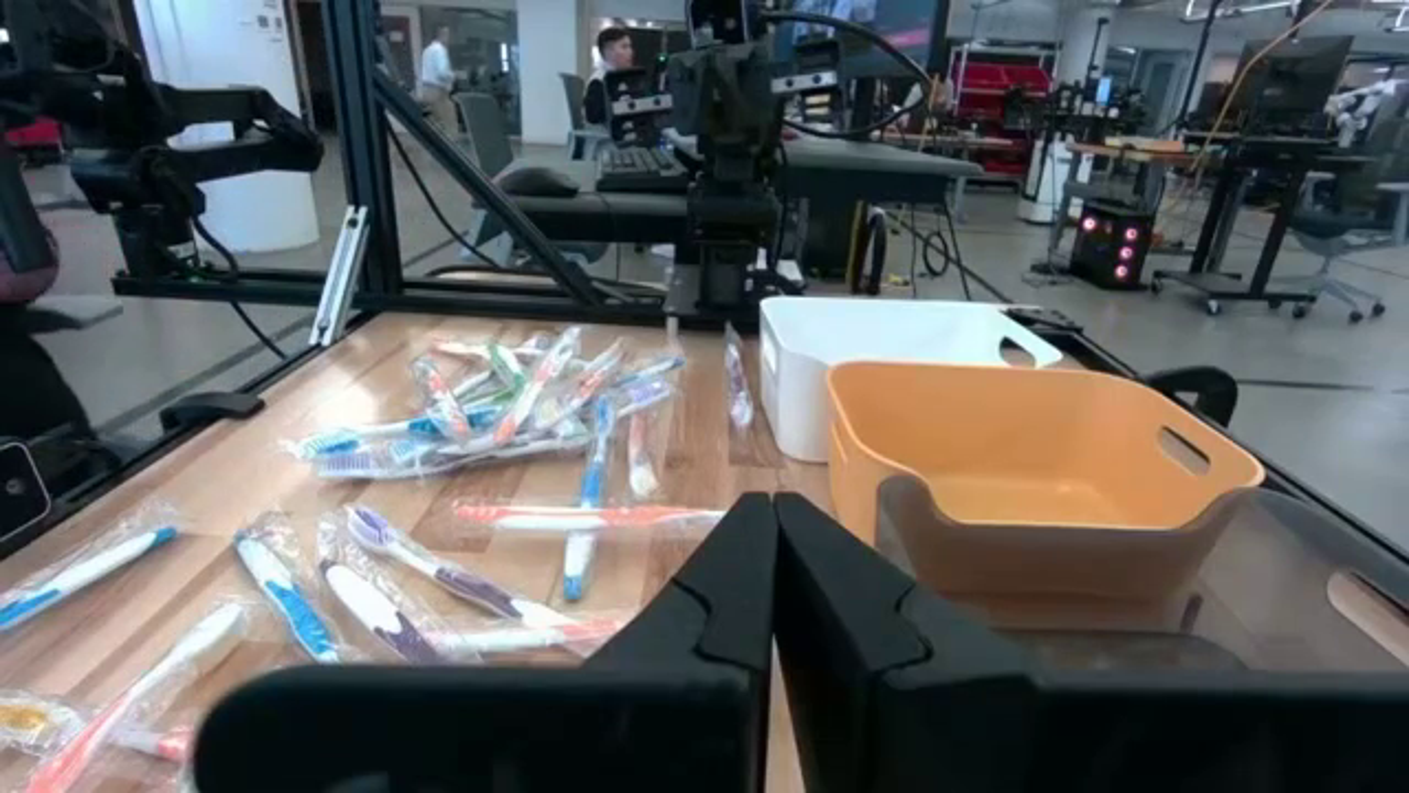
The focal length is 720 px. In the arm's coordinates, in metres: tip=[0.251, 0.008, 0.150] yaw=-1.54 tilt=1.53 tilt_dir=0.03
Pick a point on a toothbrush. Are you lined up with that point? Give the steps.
Toothbrush: at (84, 571)
Spot straight below the gripper: below the picture
Offset right in the picture ≈ -0.296 m
Offset up in the picture ≈ 0.184 m
Picture right, in the arm's axes = (cos(yaw), sin(yaw)) = (cos(-1.54), sin(-1.54)) = (0.031, -1.000)
Picture up, in the arm's axes = (-sin(yaw), cos(yaw)) = (1.000, 0.031)
Move = offset right * picture right + offset up * picture up = -0.296 * (0.031, -1.000) + 0.184 * (1.000, 0.031) = (0.175, 0.302) m
Goal = tip + move = (0.251, 0.008) + (0.175, 0.302) = (0.426, 0.310) m
Length of the move = sqrt(0.175^2 + 0.302^2) = 0.349 m
Lined up (within 0.02 m)? 0.349 >= 0.02, so no
